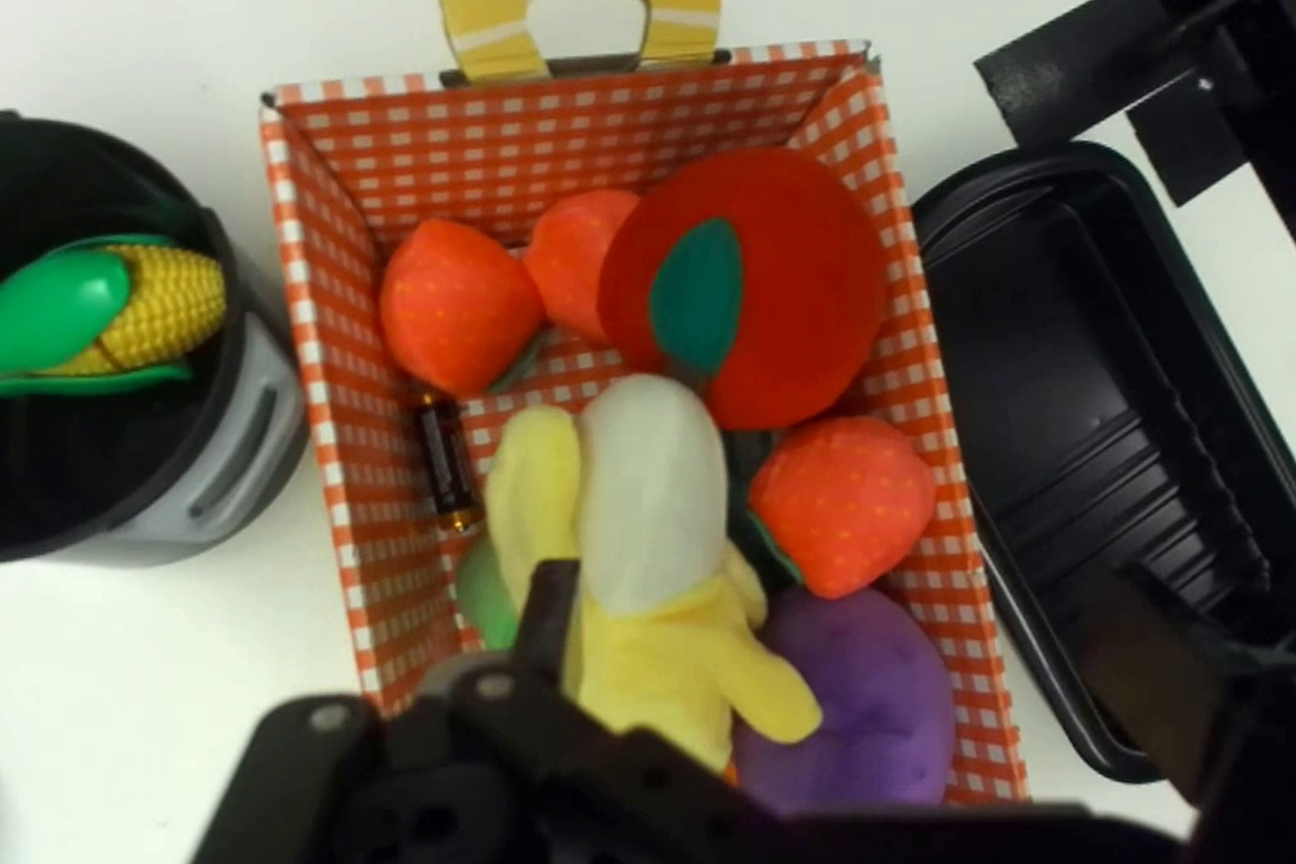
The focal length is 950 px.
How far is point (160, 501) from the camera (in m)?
0.244
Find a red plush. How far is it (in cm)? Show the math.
Pixel: (461, 302)
Edges: (404, 369), (503, 246)
Size in pixels = √((503 - 404)² + (369 - 246)²) = 158 px
True size ≈ 5.0 cm
Distance = focal length × true size / size in pixels = 950 × 5.0 / 158 = 30.1 cm
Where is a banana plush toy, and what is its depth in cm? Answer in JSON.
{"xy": [610, 481], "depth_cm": 22.7}
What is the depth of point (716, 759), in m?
0.245
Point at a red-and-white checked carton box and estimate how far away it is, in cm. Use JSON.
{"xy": [397, 151], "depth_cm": 27.3}
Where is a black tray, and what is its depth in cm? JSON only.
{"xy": [1129, 465], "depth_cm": 41.3}
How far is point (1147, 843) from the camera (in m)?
0.091
